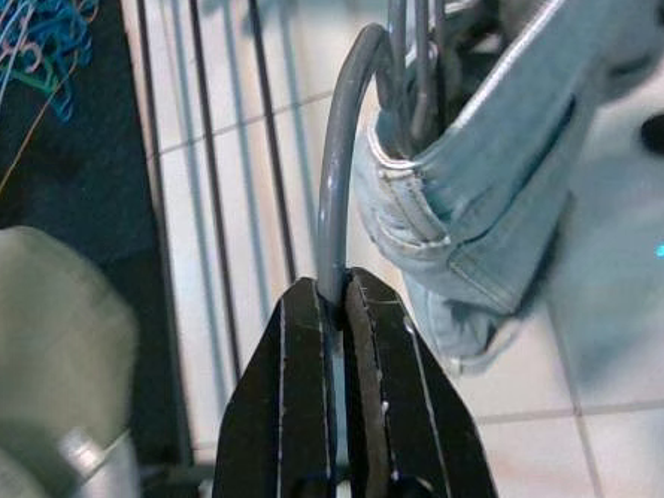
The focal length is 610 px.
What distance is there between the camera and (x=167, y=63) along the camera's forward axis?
108.2 cm

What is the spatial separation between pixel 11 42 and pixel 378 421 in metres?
1.40

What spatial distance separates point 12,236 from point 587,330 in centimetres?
73.0

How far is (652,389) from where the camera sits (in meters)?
0.82

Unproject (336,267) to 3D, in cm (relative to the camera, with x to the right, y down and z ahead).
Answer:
(0.1, 0.3, 10.0)

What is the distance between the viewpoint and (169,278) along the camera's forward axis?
1.06 m

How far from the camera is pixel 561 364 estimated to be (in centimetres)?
86.3

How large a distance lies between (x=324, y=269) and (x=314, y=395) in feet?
0.09

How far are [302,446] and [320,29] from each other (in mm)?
1009

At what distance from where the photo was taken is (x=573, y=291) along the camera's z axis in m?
0.86

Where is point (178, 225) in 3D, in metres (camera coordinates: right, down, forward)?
(-0.274, -0.042, 1.058)

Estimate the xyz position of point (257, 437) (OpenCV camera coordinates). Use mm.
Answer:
(-9, 22, 72)

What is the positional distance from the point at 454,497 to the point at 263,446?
22 mm

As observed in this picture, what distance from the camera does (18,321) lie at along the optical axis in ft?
1.24

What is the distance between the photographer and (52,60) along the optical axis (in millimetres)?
1166

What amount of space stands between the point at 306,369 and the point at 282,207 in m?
0.91

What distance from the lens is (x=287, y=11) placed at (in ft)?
3.35

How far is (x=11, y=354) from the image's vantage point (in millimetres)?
365
